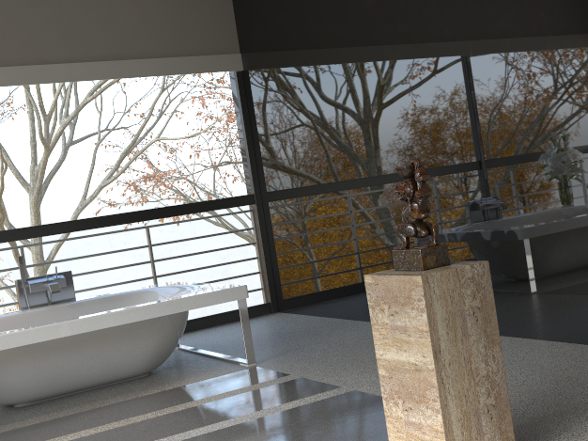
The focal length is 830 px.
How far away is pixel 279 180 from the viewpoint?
7.10 metres

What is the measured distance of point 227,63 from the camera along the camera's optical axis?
7309 millimetres

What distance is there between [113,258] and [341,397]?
4758 millimetres

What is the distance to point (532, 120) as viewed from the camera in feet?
14.9

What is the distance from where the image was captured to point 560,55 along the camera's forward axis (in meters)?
4.31

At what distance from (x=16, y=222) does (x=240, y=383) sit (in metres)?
4.08

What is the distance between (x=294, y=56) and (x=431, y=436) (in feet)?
14.3

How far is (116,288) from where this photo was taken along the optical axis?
8.36 m

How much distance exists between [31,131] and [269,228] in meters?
13.4

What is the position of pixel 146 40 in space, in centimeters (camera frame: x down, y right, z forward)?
(-151, -125, 696)

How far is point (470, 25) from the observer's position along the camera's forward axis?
15.9ft

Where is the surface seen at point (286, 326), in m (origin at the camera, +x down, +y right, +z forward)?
(0.84, -0.06, 6.59)

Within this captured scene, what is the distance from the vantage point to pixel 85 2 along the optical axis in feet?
22.1

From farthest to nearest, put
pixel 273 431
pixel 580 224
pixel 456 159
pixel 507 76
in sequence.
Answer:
pixel 456 159 → pixel 507 76 → pixel 580 224 → pixel 273 431

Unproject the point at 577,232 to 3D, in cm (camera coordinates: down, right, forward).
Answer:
(6, 148, 439)

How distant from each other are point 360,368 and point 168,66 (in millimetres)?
3482

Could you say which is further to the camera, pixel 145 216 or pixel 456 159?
pixel 145 216

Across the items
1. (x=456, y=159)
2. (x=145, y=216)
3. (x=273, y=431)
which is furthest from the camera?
(x=145, y=216)

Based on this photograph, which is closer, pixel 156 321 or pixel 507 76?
pixel 507 76

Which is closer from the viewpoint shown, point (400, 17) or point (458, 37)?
point (458, 37)

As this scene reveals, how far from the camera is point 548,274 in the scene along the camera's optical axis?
181 inches

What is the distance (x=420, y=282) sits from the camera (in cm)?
268

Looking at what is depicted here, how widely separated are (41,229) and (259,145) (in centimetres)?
201
